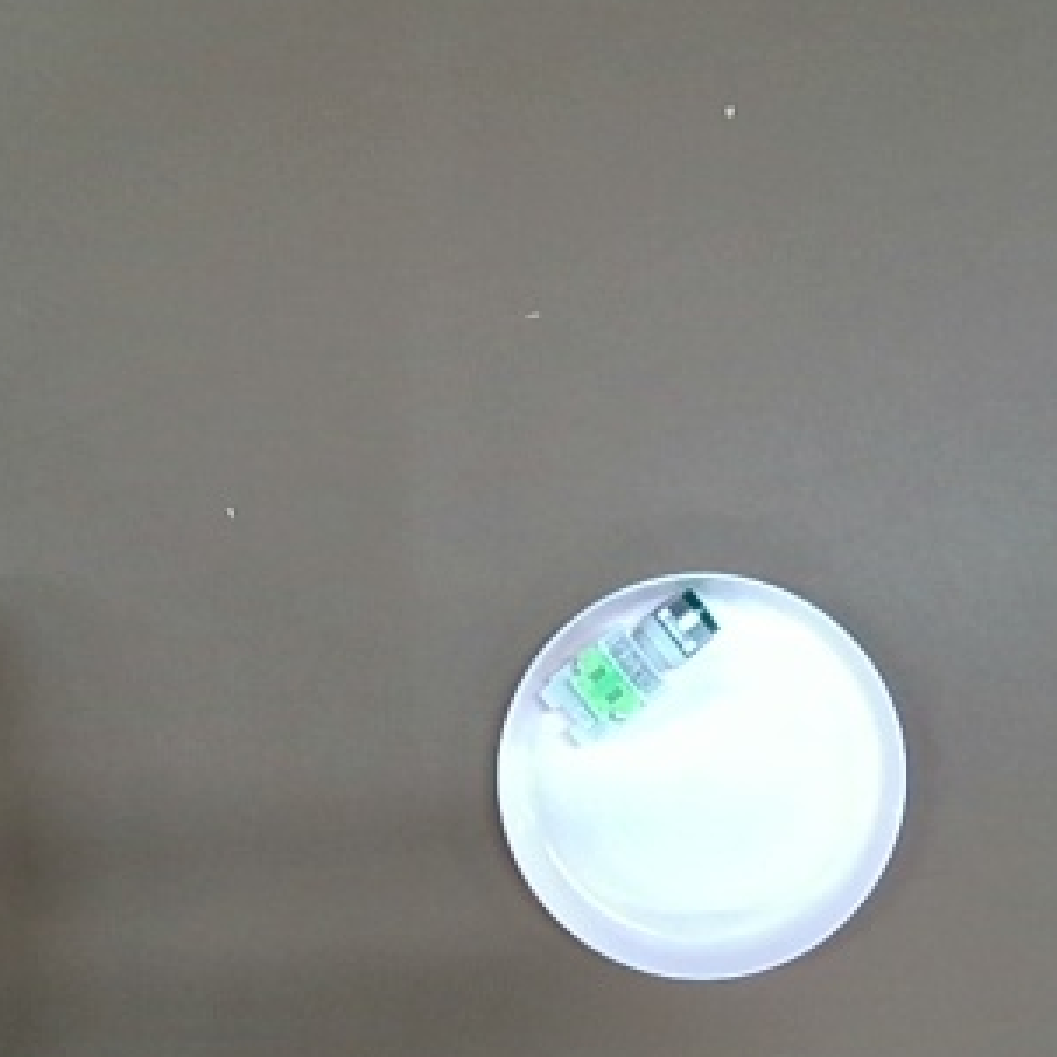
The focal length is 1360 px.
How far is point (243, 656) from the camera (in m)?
0.634
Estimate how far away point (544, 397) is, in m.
0.624
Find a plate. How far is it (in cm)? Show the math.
Position in the image: (701, 841)
Edge pixels: (498, 777), (904, 777)
Apparent size = 904 − 498 = 406 px
Physical size ≈ 18.5 cm
Depth = focal length × physical size ÷ apparent size = 1360 × 18.5 ÷ 406 = 62.0 cm
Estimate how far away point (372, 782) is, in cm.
63.5
